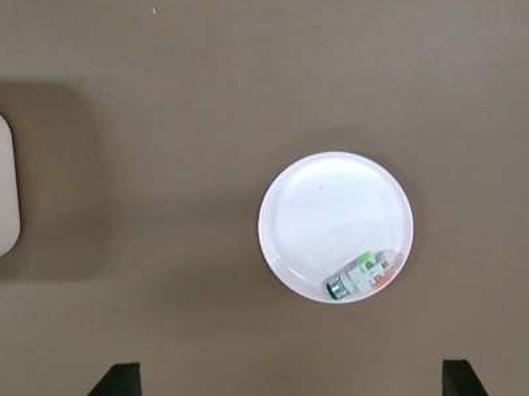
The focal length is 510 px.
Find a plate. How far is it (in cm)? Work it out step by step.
Position in the image: (336, 215)
Endpoints: (258, 227), (413, 227)
Apparent size = 413 - 258 = 155 px
True size: about 18.6 cm
Distance = focal length * true size / apparent size = 510 * 18.6 / 155 = 61.2 cm
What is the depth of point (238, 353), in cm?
66.3
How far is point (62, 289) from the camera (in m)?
0.666
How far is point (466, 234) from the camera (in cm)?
61.9
